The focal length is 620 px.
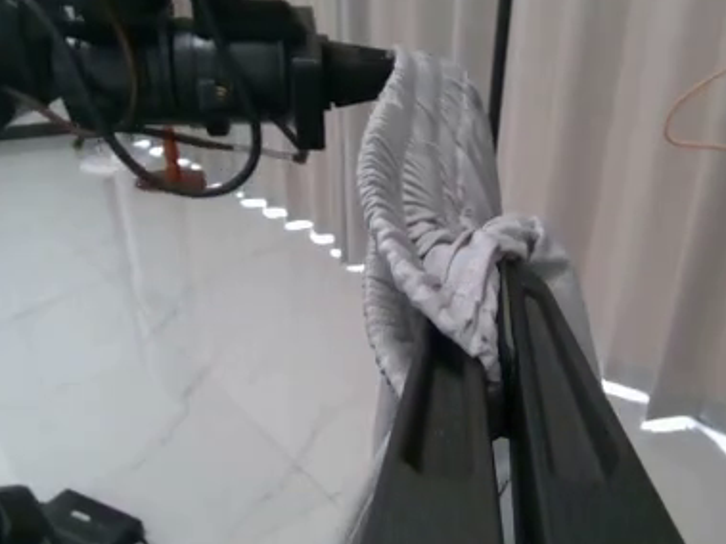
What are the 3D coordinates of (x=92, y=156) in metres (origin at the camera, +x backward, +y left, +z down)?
(-3.794, 1.546, -0.664)

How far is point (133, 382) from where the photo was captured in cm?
179.7

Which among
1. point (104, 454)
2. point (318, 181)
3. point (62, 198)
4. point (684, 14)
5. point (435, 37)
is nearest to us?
point (684, 14)

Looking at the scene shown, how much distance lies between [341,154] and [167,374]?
100.7 cm

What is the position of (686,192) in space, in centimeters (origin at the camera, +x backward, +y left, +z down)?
(-138.0, -75.5, -18.7)

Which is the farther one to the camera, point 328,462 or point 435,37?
point 435,37

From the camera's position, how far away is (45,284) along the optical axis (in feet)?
7.864

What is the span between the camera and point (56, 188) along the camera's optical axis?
3348mm

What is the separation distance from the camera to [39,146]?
4065 millimetres

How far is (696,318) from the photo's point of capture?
1.413 m

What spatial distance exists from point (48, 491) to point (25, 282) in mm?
1200

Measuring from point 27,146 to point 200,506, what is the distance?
343.8cm

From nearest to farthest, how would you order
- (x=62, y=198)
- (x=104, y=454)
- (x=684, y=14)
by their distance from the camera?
(x=684, y=14)
(x=104, y=454)
(x=62, y=198)

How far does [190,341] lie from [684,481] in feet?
4.739

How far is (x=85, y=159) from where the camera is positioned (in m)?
3.774

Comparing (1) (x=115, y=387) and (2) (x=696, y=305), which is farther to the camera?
(1) (x=115, y=387)

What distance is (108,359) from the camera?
1.914m

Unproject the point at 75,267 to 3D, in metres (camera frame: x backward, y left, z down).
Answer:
(-2.512, 1.096, -0.014)

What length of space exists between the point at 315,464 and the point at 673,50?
4.074 ft

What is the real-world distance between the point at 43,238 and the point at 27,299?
22.52 inches

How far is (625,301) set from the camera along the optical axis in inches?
61.82

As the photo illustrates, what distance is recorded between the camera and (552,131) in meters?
1.613

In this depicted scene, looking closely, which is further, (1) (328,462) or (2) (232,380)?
(2) (232,380)
